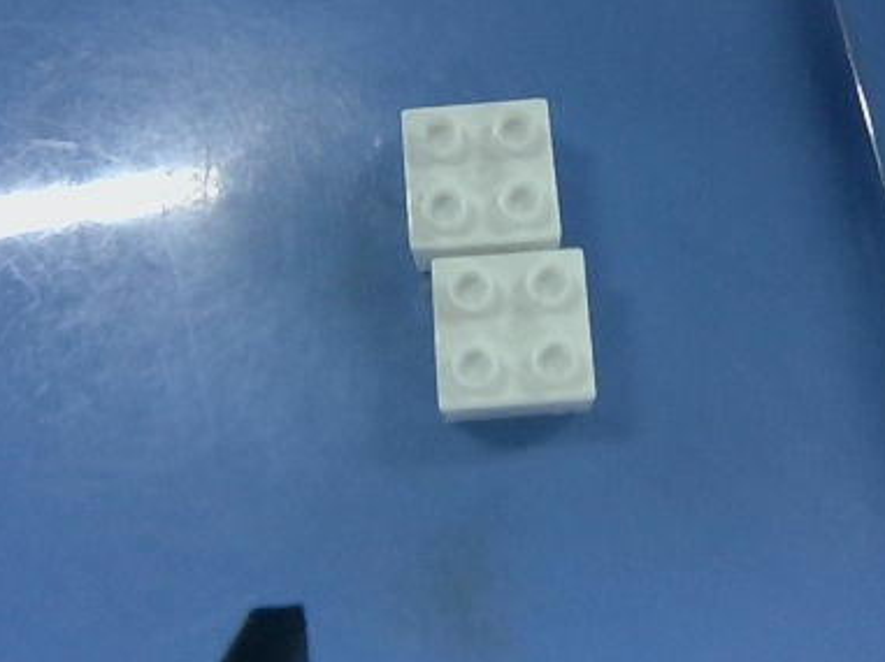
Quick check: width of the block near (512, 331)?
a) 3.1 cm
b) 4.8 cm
a
